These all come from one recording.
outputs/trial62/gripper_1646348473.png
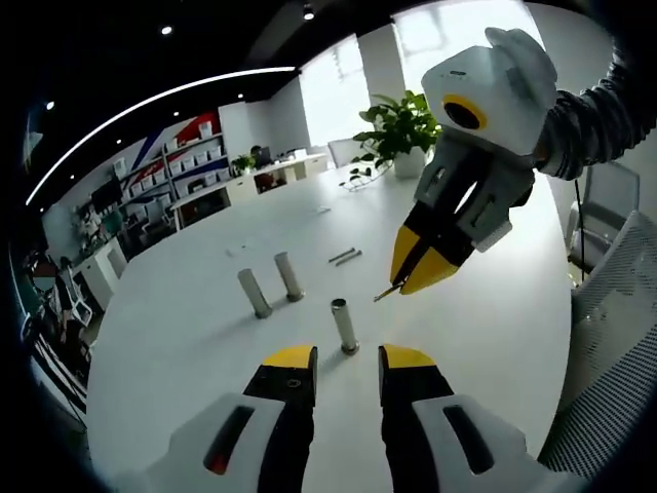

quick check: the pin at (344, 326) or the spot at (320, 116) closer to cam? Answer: The pin at (344, 326)
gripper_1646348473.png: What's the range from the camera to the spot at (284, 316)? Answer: 26 cm
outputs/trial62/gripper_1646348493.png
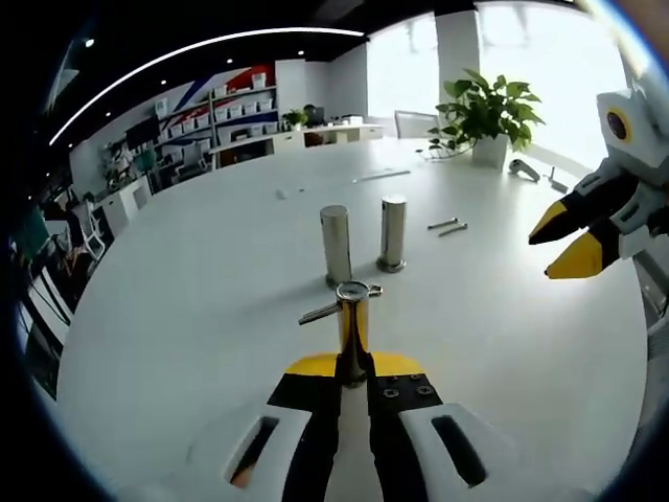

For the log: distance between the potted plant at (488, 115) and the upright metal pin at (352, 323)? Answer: 78 cm
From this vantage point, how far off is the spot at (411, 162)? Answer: 56 cm
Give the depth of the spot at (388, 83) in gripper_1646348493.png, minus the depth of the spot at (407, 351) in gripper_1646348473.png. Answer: 284 cm
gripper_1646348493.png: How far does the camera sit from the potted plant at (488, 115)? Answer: 50 cm
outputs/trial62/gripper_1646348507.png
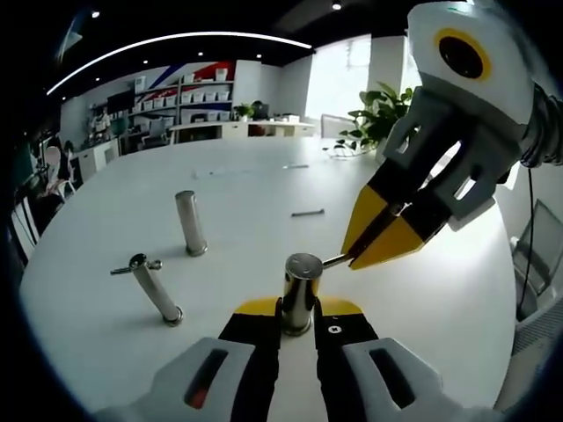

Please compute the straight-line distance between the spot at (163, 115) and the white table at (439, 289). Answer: 521 cm
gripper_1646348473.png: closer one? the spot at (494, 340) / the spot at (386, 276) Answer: The spot at (494, 340)
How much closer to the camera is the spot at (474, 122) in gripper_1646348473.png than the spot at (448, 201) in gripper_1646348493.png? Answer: 24 cm
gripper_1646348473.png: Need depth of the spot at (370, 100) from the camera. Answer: 246 cm
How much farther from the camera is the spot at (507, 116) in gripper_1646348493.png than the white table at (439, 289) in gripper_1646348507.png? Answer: 32 cm
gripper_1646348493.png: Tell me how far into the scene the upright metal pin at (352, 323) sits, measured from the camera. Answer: 9 cm
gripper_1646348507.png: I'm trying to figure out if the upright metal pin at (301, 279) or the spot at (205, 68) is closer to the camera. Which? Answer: The upright metal pin at (301, 279)
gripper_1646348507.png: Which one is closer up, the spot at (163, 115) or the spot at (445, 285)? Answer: The spot at (445, 285)
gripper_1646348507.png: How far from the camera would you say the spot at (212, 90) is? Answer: 370 cm
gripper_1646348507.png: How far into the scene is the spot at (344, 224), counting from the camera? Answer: 25 cm
